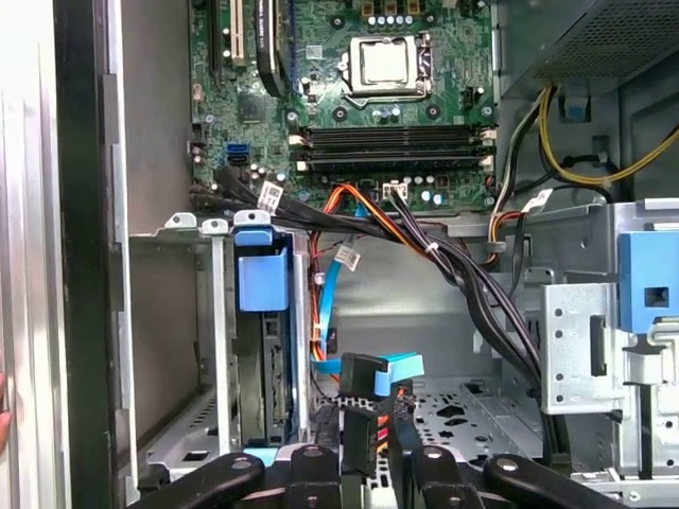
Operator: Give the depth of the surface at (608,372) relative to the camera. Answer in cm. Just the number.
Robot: 19.4
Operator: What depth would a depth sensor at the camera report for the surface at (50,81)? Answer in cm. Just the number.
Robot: 35.9
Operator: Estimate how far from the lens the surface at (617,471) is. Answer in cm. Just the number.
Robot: 19.9
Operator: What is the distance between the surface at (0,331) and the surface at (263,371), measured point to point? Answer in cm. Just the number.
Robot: 30.1
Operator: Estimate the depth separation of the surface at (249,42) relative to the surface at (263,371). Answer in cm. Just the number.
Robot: 13.1
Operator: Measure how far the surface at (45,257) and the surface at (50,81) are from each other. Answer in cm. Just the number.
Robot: 15.3
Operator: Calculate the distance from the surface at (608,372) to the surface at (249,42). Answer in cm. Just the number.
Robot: 33.6
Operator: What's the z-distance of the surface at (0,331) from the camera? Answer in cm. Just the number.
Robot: 36.2
